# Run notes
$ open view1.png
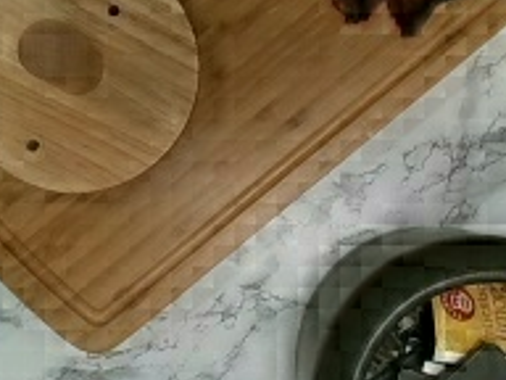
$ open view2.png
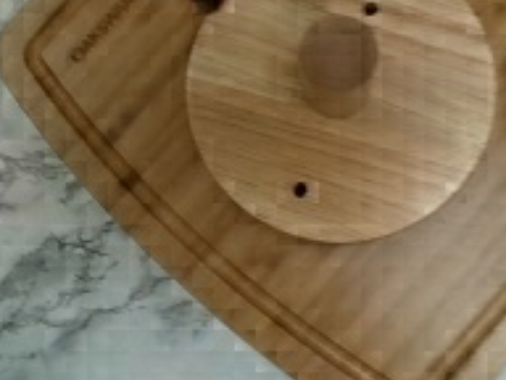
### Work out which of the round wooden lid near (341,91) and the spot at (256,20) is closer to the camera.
Of the round wooden lid near (341,91) and the spot at (256,20), the shallower in depth is the round wooden lid near (341,91).

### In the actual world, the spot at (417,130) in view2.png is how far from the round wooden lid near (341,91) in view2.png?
The estimated distance from the round wooden lid near (341,91) in view2.png to the spot at (417,130) in view2.png is 75 millimeters.

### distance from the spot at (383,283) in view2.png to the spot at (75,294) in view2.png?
Taking depth into account, the spot at (383,283) in view2.png and the spot at (75,294) in view2.png are 158 millimeters apart.

